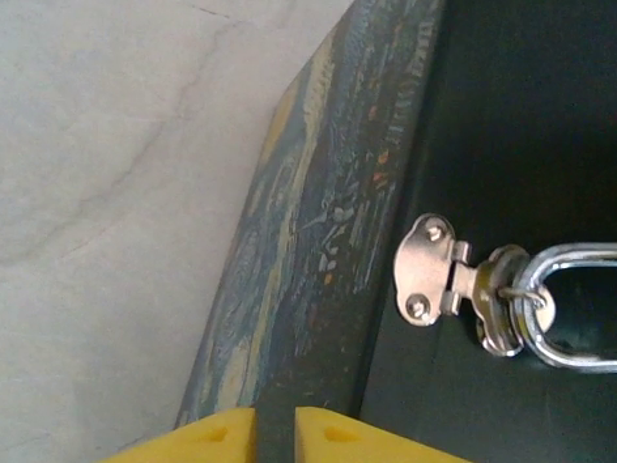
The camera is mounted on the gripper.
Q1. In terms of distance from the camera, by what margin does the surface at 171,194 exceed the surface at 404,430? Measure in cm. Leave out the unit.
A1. 17.0

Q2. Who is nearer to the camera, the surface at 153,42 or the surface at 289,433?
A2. surface at 289,433

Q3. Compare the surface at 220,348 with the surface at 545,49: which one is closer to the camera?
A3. surface at 545,49

